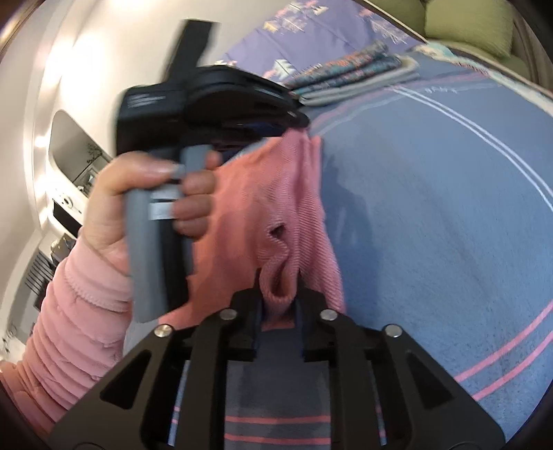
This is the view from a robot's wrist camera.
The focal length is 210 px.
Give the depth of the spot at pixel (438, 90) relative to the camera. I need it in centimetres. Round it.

19 cm from the camera.

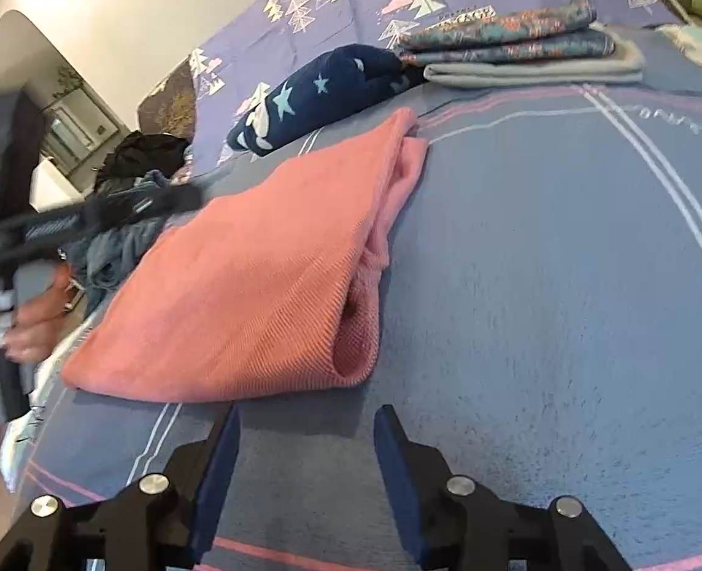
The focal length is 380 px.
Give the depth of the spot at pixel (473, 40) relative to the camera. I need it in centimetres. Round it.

28 cm from the camera.

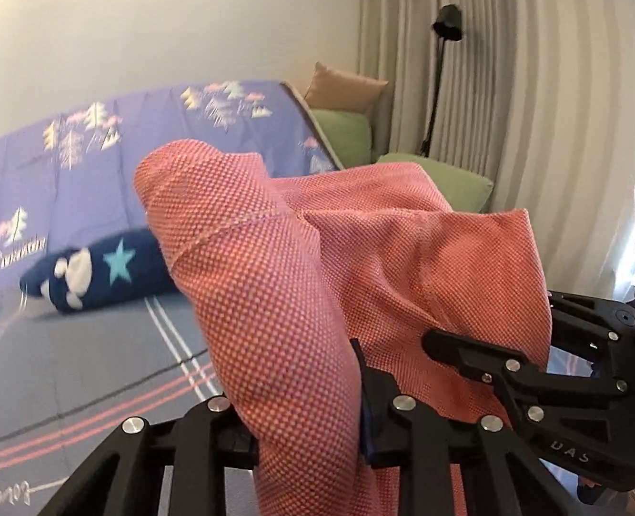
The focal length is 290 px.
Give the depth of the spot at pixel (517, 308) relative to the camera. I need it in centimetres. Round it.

12 cm from the camera.

